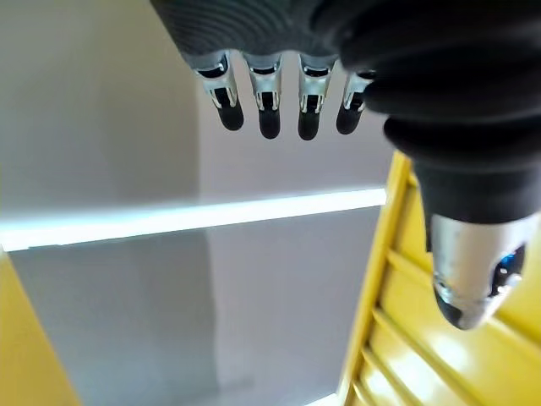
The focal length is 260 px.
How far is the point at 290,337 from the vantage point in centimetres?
99.4

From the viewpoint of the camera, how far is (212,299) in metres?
0.808

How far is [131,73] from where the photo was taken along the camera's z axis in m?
0.551

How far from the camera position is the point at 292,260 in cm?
88.2

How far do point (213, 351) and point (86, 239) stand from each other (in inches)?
20.74

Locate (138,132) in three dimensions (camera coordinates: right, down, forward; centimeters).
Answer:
(-31.1, -19.0, 59.2)

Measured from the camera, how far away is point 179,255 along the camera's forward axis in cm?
72.3

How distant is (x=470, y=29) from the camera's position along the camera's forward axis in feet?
0.228

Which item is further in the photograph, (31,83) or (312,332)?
(312,332)

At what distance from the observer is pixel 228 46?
10.5cm

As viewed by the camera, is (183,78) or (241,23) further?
(183,78)

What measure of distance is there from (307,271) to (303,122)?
767 mm

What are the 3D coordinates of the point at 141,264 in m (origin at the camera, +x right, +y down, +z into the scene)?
(-0.355, 0.126, 0.690)

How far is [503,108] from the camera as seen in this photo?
78mm

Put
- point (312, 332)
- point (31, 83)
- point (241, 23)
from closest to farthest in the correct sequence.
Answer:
point (241, 23) → point (31, 83) → point (312, 332)

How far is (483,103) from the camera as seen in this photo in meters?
0.079

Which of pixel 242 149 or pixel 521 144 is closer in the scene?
pixel 521 144

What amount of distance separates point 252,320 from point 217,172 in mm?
525

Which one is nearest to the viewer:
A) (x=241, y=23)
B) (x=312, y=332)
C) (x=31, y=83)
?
(x=241, y=23)

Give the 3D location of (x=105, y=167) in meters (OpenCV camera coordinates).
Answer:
(-0.384, -0.111, 0.590)

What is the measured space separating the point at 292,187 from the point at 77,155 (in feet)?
1.743

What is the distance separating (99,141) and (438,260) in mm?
663

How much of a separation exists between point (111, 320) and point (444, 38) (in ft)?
2.838
